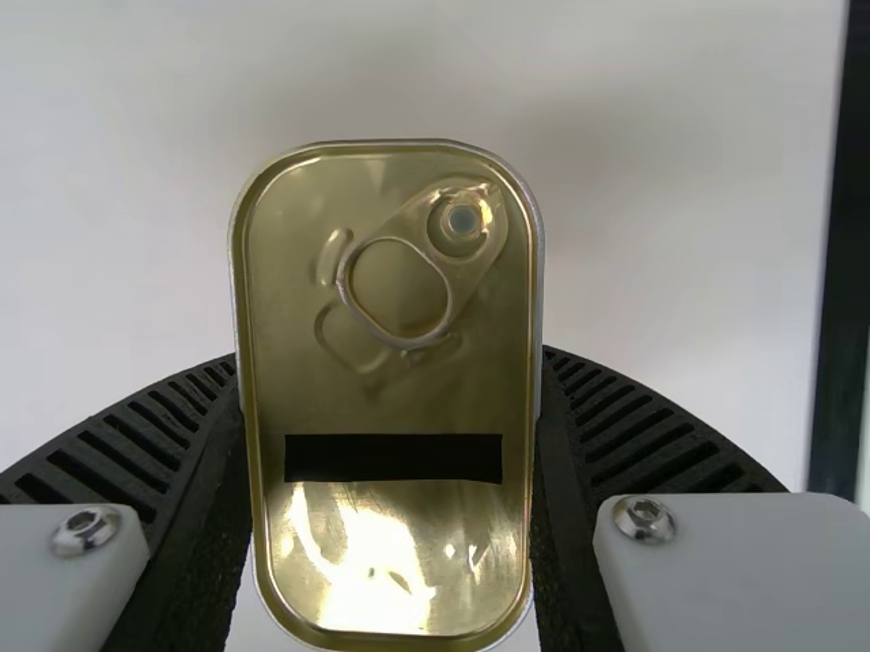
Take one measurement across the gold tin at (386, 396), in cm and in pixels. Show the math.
Physical size: about 5.1 cm
Opposite edges: (242, 399), (537, 394)
Apparent size = sqrt((537 - 242)^2 + (399 - 394)^2) = 295 px
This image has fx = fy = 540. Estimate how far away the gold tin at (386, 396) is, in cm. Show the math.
Depth = focal length * physical size / apparent size = 540 * 5.1 / 295 = 9.3 cm
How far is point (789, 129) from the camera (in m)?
0.182
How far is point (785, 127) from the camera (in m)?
0.182
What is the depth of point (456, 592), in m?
0.095
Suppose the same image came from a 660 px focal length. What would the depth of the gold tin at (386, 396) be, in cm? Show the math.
Depth = focal length * physical size / apparent size = 660 * 5.1 / 295 = 11.4 cm
